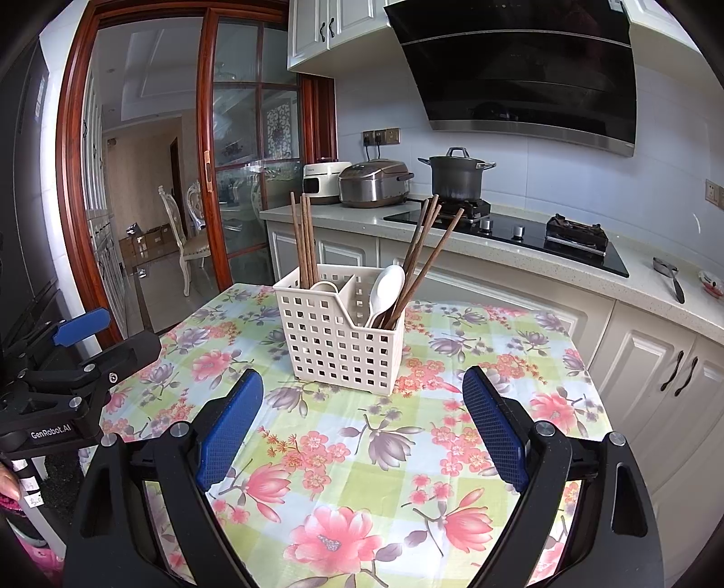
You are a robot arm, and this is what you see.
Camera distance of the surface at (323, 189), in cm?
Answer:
approx. 130.3 cm
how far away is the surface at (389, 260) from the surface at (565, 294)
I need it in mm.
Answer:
approx. 555 mm
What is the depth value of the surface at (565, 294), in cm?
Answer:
approx. 55.3 cm
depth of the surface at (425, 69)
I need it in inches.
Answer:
approx. 32.3 in
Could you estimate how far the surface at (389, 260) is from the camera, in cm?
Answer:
approx. 91.2 cm
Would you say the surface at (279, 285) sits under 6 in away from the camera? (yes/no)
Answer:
no
